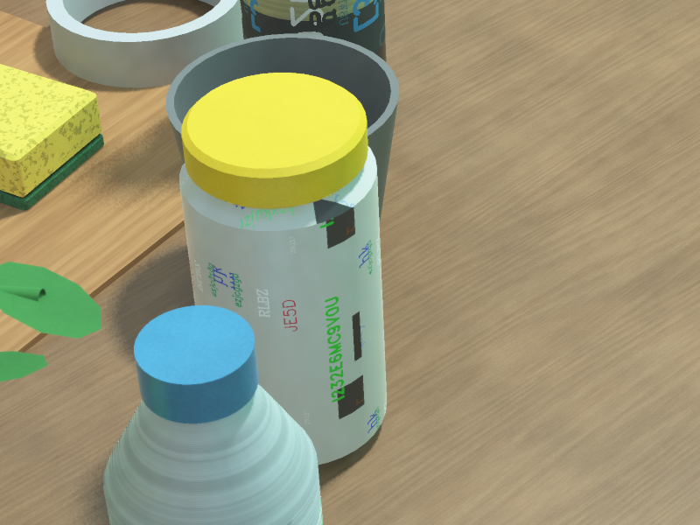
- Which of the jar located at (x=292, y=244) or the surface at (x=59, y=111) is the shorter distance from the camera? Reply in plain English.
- The jar located at (x=292, y=244).
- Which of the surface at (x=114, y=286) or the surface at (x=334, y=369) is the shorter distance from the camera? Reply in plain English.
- The surface at (x=334, y=369).
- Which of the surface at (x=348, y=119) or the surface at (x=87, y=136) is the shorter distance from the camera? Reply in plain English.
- The surface at (x=348, y=119).
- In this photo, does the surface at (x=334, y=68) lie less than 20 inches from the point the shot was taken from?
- no
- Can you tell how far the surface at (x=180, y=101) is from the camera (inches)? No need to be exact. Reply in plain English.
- Approximately 26 inches.
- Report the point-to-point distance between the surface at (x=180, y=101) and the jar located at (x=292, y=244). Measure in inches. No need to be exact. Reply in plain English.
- 5 inches or so.
